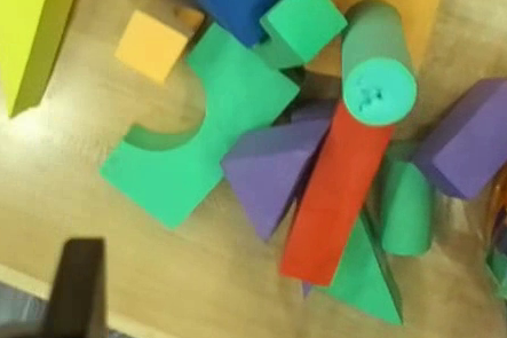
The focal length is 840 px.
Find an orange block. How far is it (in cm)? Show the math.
Pixel: (357, 142)
Edge pixels: (307, 186), (361, 207)
Size in pixels = sqrt((361 - 307)^2 + (207 - 186)^2) = 58 px
Actual size: about 3.8 cm
Distance from the camera = focal length * actual size / size in pixels = 840 * 3.8 / 58 = 55.0 cm
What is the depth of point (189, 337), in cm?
71.9
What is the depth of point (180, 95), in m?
0.626
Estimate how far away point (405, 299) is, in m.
0.656
